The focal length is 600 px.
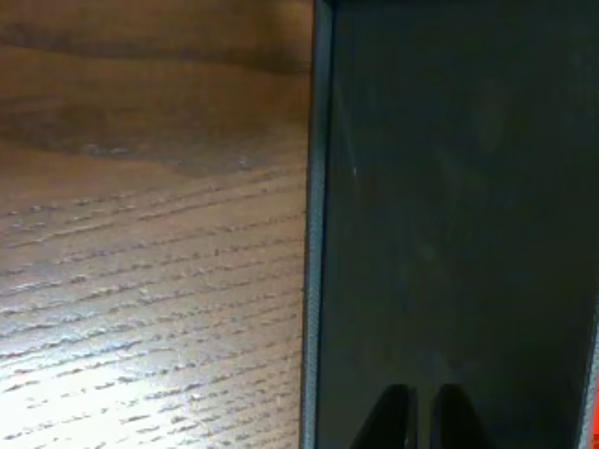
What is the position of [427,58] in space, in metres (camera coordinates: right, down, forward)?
(0.021, -0.028, 0.097)

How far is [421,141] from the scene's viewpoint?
101mm

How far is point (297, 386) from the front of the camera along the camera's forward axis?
0.153 m

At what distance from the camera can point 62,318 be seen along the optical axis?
0.417 feet

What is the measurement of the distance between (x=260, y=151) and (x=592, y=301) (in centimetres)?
8.1

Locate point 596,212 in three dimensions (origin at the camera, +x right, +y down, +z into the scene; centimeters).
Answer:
(3.6, -0.1, 6.8)

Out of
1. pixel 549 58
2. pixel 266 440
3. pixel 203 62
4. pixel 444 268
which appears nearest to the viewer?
pixel 549 58

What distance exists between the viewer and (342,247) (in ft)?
0.434

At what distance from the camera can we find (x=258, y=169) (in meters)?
0.134

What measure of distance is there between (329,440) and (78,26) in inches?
4.08

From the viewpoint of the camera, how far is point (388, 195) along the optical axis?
0.112 m

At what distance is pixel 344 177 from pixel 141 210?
0.041m

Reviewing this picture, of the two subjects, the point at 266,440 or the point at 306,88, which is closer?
the point at 306,88

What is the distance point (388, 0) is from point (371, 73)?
14mm

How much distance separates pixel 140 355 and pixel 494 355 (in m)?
0.078

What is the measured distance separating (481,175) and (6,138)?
82mm

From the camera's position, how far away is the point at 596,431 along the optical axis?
0.277 feet

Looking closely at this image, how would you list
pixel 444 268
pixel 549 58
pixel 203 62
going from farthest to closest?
pixel 203 62
pixel 444 268
pixel 549 58

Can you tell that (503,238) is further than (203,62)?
No

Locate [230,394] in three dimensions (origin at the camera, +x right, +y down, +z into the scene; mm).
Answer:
(-15, 39, 146)

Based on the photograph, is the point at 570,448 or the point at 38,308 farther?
the point at 38,308

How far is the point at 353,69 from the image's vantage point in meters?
0.121

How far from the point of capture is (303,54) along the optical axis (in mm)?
131
